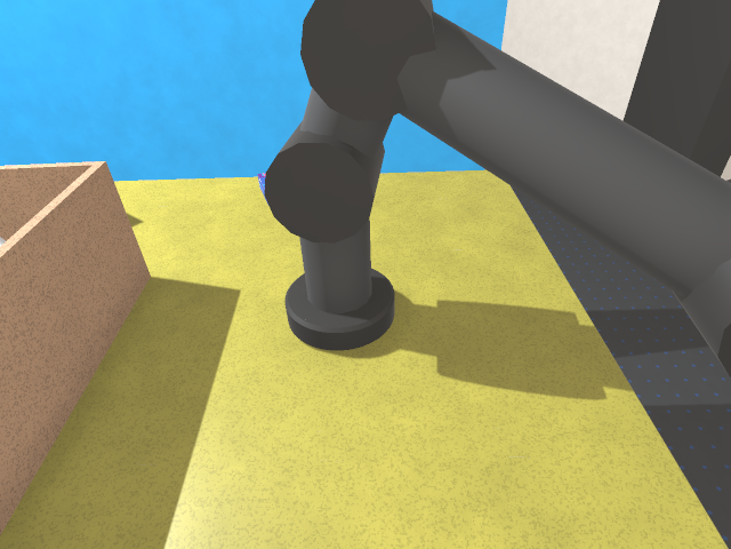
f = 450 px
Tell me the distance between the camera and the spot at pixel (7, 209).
0.554 m
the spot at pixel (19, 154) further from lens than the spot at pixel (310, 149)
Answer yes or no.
yes
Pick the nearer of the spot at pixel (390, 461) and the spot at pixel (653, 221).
the spot at pixel (653, 221)
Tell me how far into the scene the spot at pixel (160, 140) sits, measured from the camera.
1.012 m
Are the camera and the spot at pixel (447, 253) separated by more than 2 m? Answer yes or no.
no
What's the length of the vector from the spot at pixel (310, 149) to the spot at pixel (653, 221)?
0.258 m
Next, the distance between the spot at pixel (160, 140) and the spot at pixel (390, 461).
0.910 m
